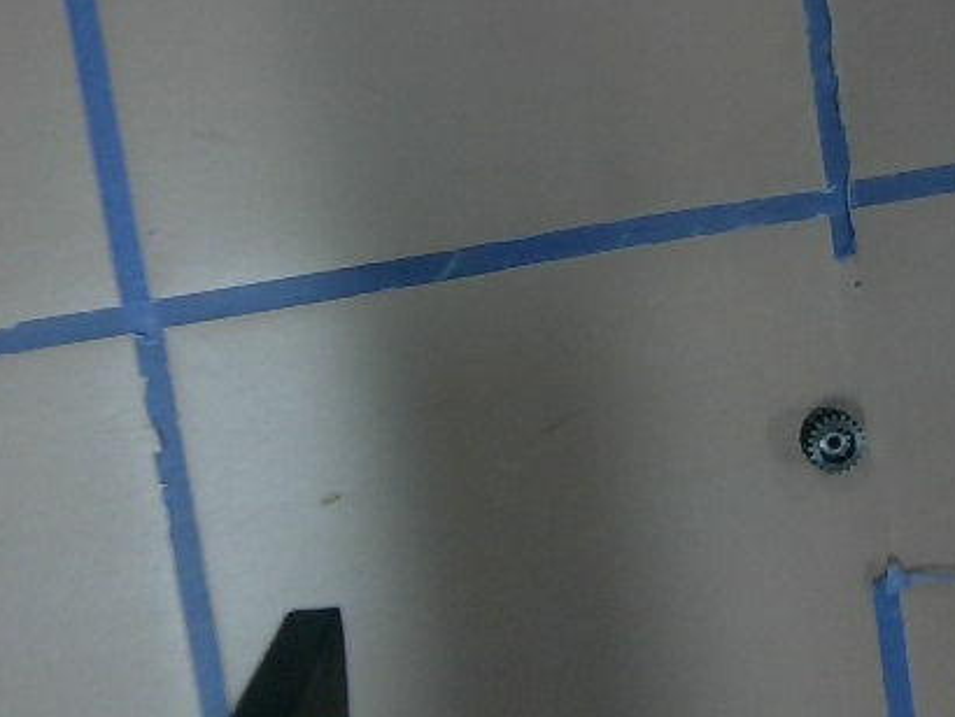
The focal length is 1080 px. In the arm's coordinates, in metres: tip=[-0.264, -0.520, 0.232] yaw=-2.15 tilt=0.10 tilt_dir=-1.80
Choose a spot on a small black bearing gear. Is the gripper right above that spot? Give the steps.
Small black bearing gear: at (835, 438)
Going straight down, the gripper lands at: (565, 355)
Error right in the image: about 0.096 m
Error up in the image: about -0.033 m
Image right, in the arm's axes = (cos(yaw), sin(yaw)) = (cos(-2.15), sin(-2.15)) = (-0.547, -0.837)
Image up, in the arm's axes = (-sin(yaw), cos(yaw)) = (0.837, -0.547)
Move = error right * image right + error up * image up = 0.096 * (-0.547, -0.837) + (-0.033) * (0.837, -0.547) = (-0.080, -0.062) m
Target = tip + move = (-0.264, -0.520) + (-0.080, -0.062) = (-0.344, -0.582) m
Length of the move = sqrt((-0.080)^2 + (-0.062)^2) = 0.101 m
Lined up (within 0.02 m)? 0.101 >= 0.02, so no
